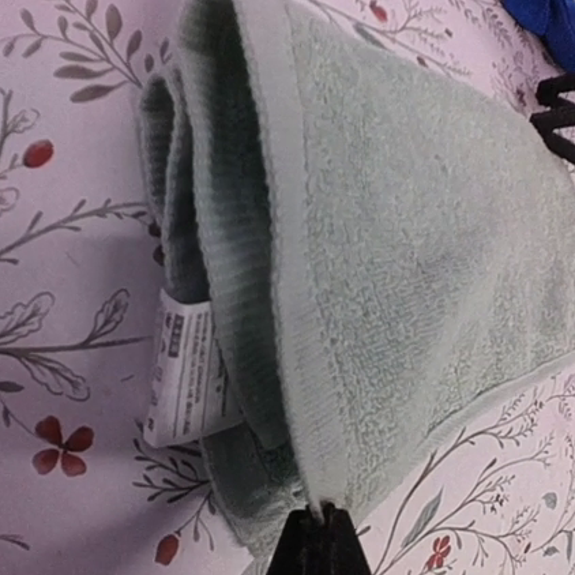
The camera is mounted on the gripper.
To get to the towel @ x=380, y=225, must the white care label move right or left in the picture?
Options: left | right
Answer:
right
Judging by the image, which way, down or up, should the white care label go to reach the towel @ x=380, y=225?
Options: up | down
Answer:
up
